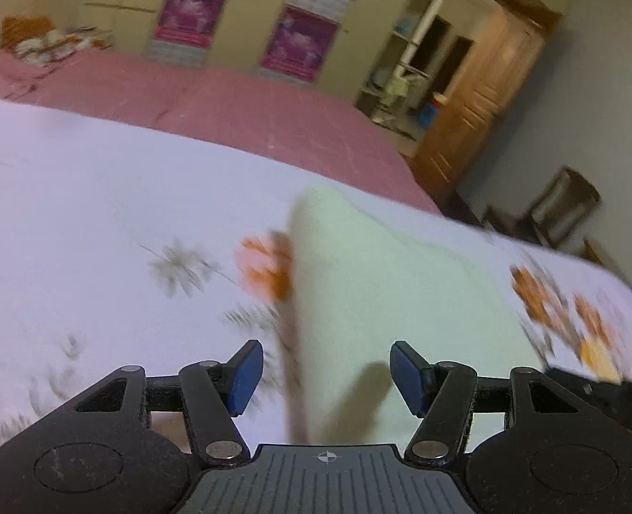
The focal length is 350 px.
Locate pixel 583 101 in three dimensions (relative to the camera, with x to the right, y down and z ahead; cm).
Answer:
(202.9, -121.6, 194.3)

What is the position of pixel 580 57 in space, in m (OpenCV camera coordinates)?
(2.123, -1.660, 1.925)

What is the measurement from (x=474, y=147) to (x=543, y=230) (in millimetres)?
960

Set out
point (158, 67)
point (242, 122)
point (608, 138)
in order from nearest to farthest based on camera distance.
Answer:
point (242, 122)
point (158, 67)
point (608, 138)

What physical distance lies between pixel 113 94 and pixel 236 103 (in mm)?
501

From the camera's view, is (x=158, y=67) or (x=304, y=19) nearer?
(x=158, y=67)

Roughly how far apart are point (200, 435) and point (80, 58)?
6.483 ft

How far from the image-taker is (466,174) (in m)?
3.108

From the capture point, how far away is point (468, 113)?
2.868 metres

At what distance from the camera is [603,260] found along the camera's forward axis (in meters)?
1.541

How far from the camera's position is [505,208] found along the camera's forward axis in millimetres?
2614

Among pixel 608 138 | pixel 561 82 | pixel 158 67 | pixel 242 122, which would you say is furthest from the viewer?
pixel 561 82

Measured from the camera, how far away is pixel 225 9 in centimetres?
179.7

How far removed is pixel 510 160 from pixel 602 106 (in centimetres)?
99.5

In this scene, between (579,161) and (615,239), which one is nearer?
(615,239)

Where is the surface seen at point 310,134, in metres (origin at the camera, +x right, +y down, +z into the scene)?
(-0.025, -0.471, 1.313)

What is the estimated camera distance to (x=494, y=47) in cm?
260.0

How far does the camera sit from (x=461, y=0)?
14.713 feet

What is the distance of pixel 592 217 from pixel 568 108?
938 millimetres

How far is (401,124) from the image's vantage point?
4981mm

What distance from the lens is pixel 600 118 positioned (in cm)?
180.8

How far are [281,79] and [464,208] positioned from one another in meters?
1.929

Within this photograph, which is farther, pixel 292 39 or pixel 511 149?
pixel 511 149
